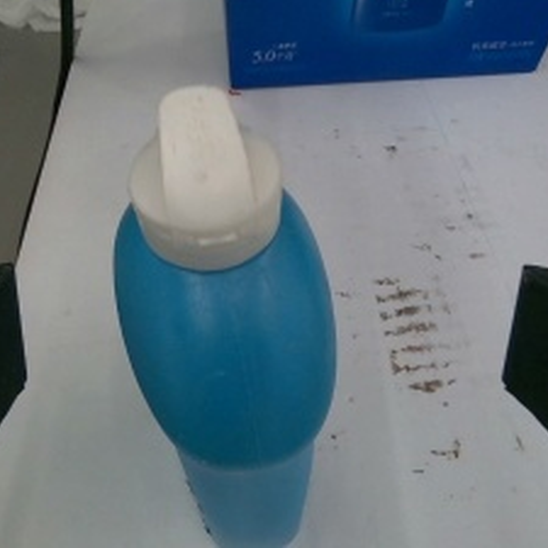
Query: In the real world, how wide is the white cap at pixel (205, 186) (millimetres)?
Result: 30 mm
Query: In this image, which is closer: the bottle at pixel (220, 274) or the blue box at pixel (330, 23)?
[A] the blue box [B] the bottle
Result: B
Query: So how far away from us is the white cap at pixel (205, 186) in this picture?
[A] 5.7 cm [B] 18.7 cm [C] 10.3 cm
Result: C
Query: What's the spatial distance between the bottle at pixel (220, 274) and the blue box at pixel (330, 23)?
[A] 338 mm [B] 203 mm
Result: A
